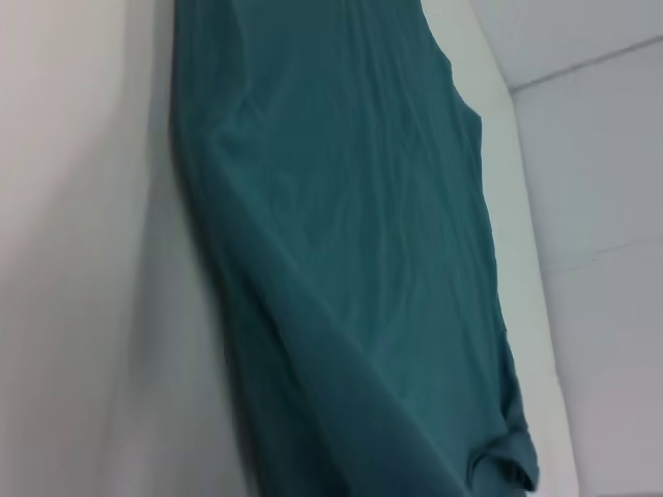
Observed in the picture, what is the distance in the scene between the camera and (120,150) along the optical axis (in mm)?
225

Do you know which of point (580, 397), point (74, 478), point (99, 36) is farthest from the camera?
point (580, 397)

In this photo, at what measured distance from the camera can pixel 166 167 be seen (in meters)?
0.25

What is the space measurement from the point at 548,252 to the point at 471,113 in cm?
36.9

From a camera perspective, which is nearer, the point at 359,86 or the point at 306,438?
the point at 306,438

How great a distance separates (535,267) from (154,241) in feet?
2.81

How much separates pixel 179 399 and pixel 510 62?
107.5 cm

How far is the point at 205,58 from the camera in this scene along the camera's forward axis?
27.5cm

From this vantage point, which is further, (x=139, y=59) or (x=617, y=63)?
(x=617, y=63)

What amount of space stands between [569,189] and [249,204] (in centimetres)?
92.2

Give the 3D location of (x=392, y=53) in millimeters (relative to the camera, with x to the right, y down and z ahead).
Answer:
(60, -177, 560)

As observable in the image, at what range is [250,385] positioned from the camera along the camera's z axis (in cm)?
25.3

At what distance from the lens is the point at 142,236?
0.735 feet

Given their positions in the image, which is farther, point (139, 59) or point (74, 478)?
point (139, 59)

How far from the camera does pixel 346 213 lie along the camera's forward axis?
15.10 inches

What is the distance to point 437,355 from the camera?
465 millimetres

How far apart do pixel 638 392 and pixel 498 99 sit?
0.51m

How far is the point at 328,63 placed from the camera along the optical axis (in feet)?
1.38

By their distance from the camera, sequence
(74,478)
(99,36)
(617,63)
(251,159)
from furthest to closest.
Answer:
(617,63) → (251,159) → (99,36) → (74,478)

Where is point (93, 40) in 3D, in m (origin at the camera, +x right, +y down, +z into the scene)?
(-0.082, -0.076, 0.228)

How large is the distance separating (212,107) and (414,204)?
271 millimetres

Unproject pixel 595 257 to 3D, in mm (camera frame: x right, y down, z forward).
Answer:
(426, 6, 1001)

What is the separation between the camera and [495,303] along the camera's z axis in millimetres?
643
